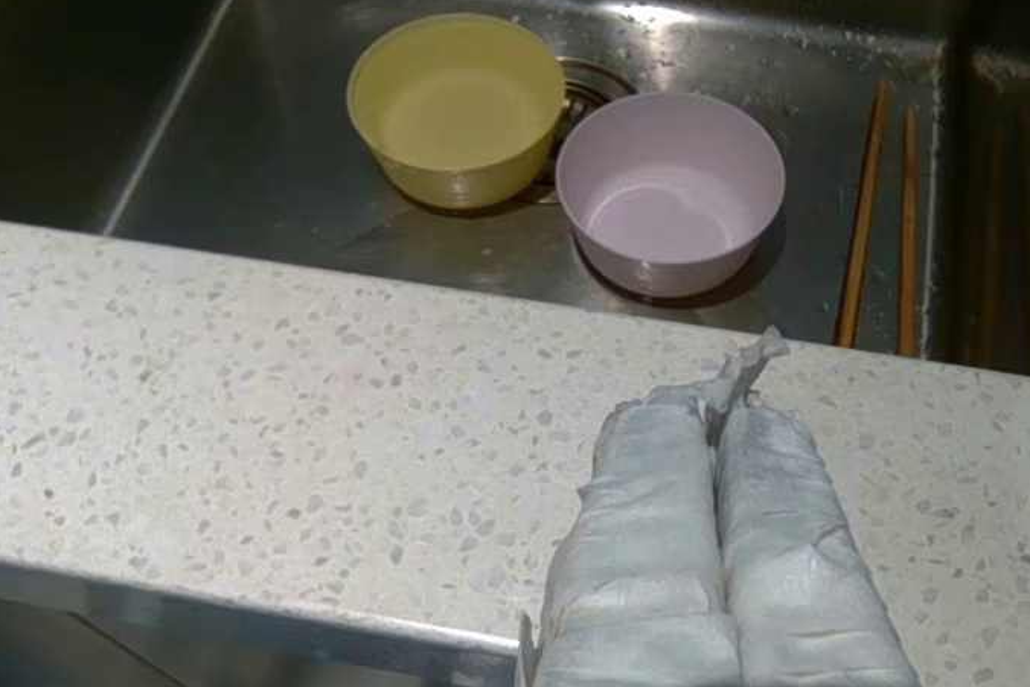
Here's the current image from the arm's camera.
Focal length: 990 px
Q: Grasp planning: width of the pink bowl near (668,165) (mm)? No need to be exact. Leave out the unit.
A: 121
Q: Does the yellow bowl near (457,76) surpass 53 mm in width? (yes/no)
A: yes
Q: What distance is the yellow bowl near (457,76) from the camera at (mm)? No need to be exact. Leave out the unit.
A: 571
